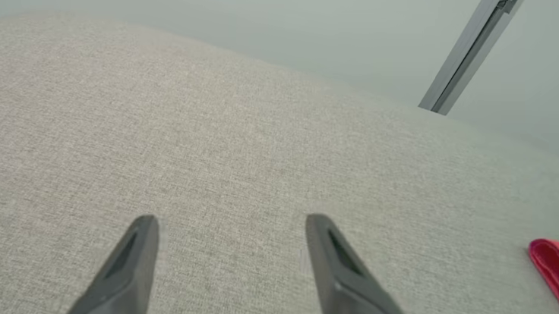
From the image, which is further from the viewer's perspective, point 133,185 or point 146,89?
point 146,89

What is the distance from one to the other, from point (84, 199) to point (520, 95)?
20.71 inches

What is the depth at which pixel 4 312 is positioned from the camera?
5.40 inches

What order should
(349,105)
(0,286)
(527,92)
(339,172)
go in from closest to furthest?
(0,286) < (339,172) < (349,105) < (527,92)

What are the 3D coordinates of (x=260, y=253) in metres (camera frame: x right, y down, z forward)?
(-0.010, 0.051, 0.194)

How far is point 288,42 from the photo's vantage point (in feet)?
1.717

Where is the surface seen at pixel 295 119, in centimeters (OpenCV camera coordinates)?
(1.2, -3.1, 31.2)

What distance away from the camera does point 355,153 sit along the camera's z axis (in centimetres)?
29.8

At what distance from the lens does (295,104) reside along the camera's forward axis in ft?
1.100

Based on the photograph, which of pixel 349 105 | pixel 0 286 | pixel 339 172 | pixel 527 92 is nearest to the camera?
pixel 0 286

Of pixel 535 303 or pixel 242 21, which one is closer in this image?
pixel 535 303

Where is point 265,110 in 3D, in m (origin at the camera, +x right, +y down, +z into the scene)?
(-0.012, -0.038, 0.311)

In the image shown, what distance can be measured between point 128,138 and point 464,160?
0.284 metres

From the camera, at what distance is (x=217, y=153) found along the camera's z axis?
0.247 metres

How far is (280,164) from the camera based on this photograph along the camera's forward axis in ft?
0.847

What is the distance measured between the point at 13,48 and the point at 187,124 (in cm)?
17.3

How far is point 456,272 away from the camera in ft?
0.749

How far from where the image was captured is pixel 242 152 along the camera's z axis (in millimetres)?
255

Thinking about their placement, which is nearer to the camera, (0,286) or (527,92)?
(0,286)

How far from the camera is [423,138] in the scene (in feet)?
1.168

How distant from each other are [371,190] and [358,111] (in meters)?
0.114

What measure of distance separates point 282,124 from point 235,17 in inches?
11.16

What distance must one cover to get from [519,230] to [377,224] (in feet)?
0.401
